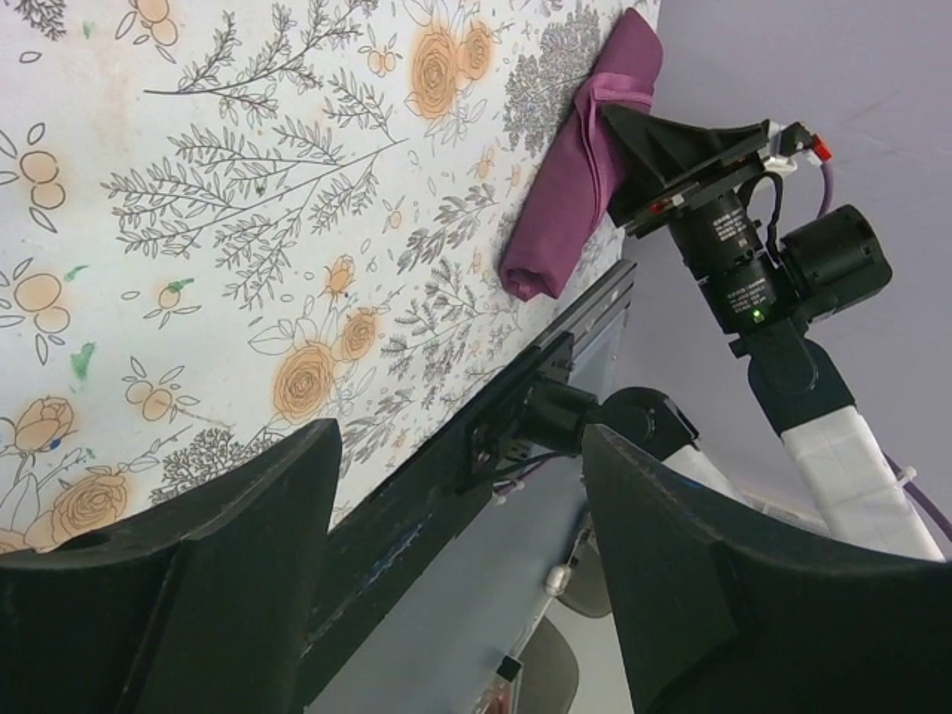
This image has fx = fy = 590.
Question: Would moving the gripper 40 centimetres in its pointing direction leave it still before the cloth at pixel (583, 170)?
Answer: no

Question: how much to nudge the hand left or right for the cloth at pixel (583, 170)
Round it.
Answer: 0.09 metres right

